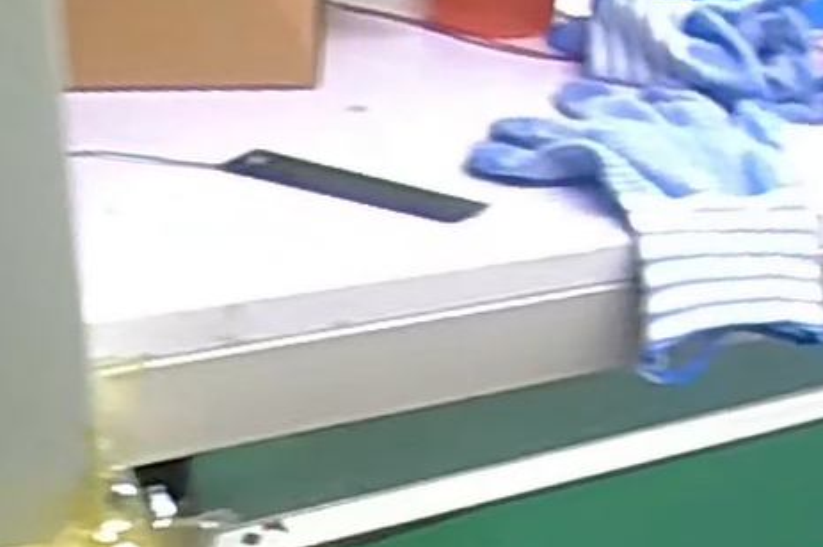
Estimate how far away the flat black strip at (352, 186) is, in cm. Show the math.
Opposite edges: (231, 158), (476, 215)
Physical size ≈ 9.5 cm
Size in pixels = √((476 - 231)² + (215 - 158)²) = 252 px
Focal length ≈ 1240 px
Distance from the camera = focal length × physical size / size in pixels = 1240 × 9.5 / 252 = 46.7 cm
